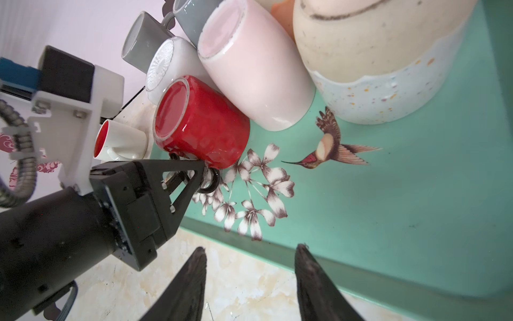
From the camera's viewpoint, the farther of the red mug at x=200, y=126 and the white mug at x=121, y=142 is the white mug.
From the lens, the green tray is about 12.7 centimeters away.
The red mug at x=200, y=126 measures 7.0 centimeters across.
End to end, the red mug at x=200, y=126 spans about 11.2 centimeters.
